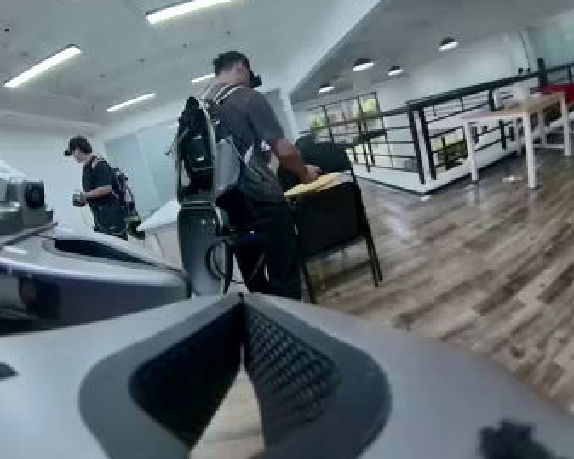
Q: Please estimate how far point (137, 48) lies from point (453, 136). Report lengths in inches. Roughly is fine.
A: Around 230 in.
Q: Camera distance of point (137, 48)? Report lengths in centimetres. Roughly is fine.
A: It's about 377 cm away.
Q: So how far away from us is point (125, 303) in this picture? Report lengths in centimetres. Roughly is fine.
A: Looks like 12 cm.
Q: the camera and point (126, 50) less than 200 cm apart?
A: no
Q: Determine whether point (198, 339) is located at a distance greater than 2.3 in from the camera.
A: yes
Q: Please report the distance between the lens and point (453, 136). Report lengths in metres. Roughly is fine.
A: It's about 3.16 m away.
